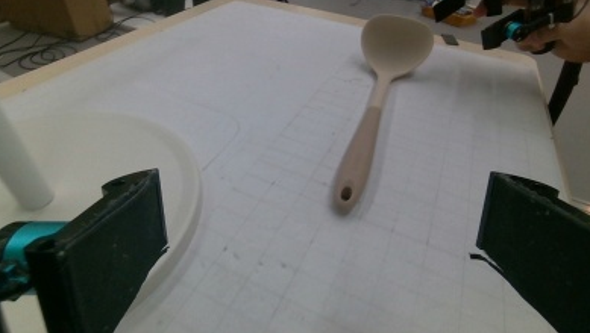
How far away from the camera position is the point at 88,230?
0.061 metres

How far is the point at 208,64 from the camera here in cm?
42.2

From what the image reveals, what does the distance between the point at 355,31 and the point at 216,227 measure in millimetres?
469

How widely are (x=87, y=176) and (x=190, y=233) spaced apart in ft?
0.301

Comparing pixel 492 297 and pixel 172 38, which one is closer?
pixel 492 297

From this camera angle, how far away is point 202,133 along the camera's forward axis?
30.8 centimetres

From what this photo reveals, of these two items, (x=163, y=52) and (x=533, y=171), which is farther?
(x=163, y=52)

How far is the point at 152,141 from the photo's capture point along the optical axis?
0.878 ft

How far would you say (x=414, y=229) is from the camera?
24.2cm

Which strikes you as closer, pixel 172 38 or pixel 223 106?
pixel 223 106

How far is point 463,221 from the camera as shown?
0.252 meters

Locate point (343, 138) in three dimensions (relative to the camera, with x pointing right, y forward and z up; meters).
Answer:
(0.047, 0.324, 0.027)

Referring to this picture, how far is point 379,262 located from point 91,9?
201.8cm

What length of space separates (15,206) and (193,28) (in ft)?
1.291

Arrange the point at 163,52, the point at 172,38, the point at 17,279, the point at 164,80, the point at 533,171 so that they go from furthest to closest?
the point at 172,38
the point at 163,52
the point at 164,80
the point at 533,171
the point at 17,279

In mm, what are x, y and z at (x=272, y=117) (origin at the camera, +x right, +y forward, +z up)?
(-24, 342, 51)

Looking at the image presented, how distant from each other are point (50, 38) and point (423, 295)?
2.174 metres

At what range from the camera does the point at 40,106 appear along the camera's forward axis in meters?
0.317

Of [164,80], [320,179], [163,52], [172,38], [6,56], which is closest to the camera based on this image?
[320,179]

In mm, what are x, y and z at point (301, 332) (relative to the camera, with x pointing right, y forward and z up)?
(3, 177, -90)

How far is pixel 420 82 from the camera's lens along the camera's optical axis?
43.8cm

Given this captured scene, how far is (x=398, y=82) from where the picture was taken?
1.420ft

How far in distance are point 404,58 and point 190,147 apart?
299 millimetres
